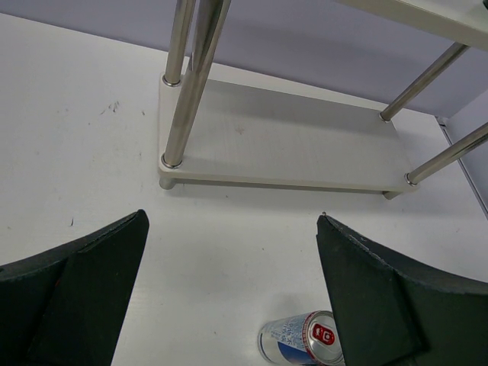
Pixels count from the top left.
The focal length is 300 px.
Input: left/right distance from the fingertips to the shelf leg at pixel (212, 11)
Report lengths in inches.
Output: 0.8 inches left
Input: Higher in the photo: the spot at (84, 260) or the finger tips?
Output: The finger tips
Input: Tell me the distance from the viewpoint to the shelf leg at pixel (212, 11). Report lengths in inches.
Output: 9.3 inches
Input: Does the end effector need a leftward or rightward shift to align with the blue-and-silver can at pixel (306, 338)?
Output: Right
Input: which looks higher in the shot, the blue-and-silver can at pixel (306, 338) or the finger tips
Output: The finger tips
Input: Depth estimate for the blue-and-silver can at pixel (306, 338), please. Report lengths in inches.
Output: 11.9 inches
